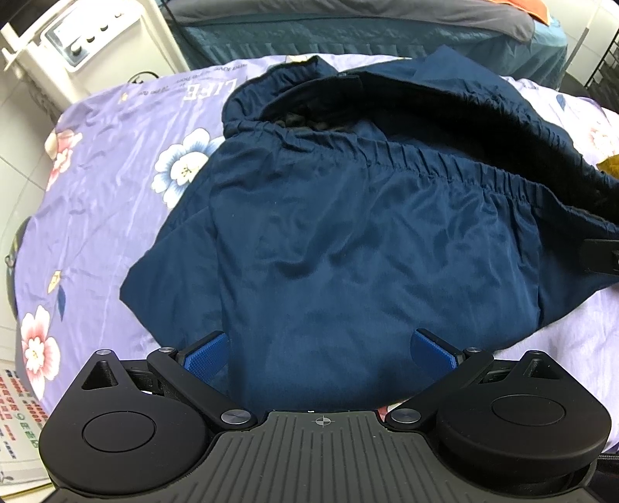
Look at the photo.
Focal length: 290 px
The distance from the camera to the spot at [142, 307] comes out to two hundred fifty-two millimetres.
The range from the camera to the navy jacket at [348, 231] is two hundred twenty-eight millimetres.
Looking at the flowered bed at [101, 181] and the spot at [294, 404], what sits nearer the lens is the spot at [294, 404].
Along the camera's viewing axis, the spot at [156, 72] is five hundred fifty-six millimetres out.
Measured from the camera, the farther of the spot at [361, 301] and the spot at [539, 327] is the spot at [539, 327].
